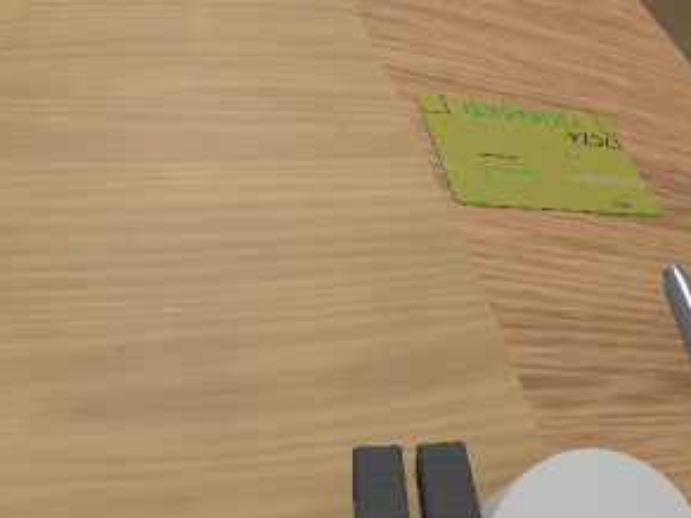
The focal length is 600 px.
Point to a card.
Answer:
(531, 159)

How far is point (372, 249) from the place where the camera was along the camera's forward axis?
15.7 cm

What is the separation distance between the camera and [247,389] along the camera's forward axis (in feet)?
0.41

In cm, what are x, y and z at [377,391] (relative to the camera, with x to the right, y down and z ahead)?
(0.7, 2.9, 13.1)

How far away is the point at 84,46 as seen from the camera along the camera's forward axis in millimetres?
185

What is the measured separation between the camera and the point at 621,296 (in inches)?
6.62

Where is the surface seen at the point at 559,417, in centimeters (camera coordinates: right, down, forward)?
(5.2, 3.9, 13.8)

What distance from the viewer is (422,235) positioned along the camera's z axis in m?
0.16

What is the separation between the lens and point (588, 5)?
0.31m

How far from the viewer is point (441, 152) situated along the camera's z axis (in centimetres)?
18.8

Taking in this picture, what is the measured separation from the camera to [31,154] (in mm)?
151
